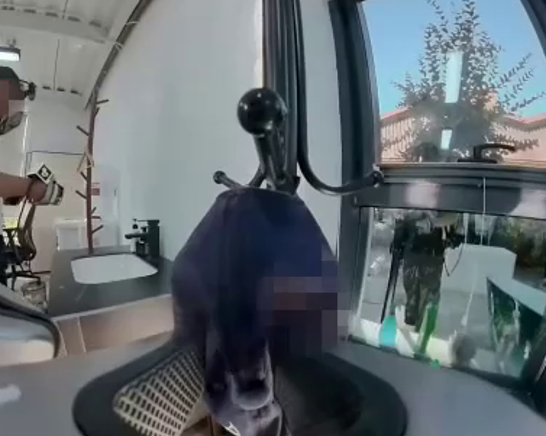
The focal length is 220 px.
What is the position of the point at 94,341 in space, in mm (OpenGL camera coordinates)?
(-412, -295, -369)

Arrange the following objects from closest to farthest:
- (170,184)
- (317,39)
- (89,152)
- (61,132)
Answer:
(317,39) → (170,184) → (89,152) → (61,132)

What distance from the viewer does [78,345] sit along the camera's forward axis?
33.6 centimetres

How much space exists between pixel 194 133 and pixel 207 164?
0.517ft

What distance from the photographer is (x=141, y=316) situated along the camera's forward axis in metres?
0.468

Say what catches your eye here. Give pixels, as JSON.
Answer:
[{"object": "cap", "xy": [248, 281]}]

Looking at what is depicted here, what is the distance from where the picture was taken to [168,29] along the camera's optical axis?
0.944 metres

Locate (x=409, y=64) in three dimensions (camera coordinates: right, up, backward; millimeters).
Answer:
(443, 477, -574)

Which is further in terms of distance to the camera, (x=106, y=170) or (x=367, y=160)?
(x=106, y=170)

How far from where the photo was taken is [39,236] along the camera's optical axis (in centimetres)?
202.7

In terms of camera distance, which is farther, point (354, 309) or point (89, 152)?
point (89, 152)

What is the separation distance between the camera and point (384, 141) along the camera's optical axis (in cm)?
64.0

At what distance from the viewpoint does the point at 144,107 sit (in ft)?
3.541

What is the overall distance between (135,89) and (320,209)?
150.8 cm

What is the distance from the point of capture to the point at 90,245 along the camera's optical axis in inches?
40.46

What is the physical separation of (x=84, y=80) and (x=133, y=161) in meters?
2.880

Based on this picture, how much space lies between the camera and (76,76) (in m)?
2.117

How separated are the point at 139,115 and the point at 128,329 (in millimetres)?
1224
